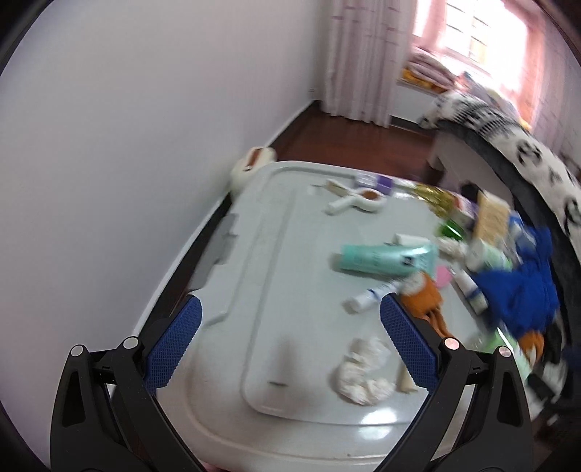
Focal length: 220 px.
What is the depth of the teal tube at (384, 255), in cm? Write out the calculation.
Physical size: about 3.8 cm
Endpoints: (384, 243), (385, 277)
Size in pixels = sqrt((385 - 384)^2 + (277 - 243)^2) = 34 px
Distance from the camera = focal length * physical size / size in pixels = 220 * 3.8 / 34 = 24.6 cm
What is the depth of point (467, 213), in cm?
28.8
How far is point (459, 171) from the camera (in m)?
0.835
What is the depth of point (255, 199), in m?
0.317
